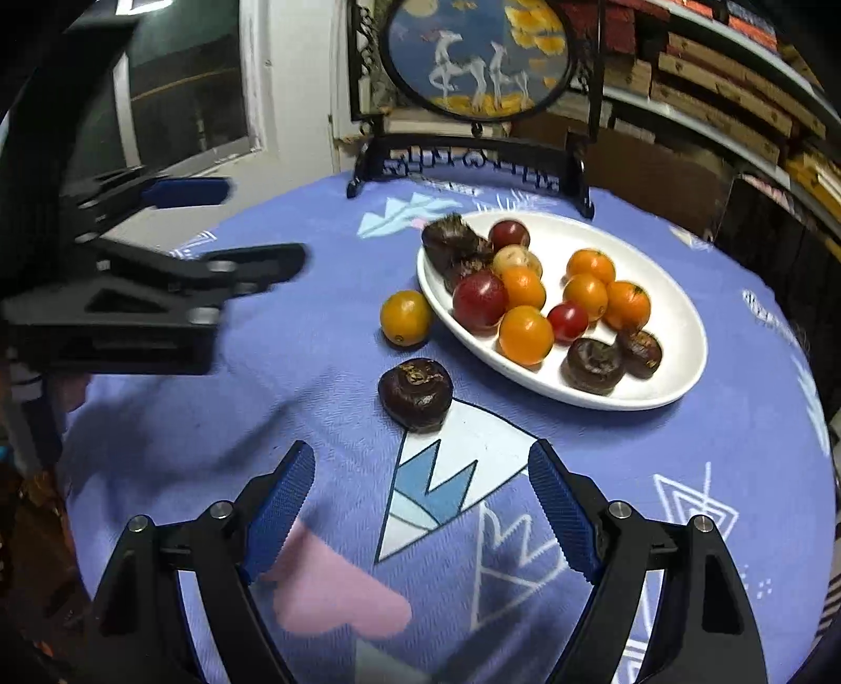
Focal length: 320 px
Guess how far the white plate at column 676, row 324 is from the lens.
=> 22.4 centimeters
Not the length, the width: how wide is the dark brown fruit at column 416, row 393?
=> 4.0 centimeters
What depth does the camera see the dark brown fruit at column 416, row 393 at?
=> 17.3 centimeters
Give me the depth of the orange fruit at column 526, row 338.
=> 18.4 centimeters
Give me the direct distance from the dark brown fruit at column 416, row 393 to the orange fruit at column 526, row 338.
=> 7.2 centimeters
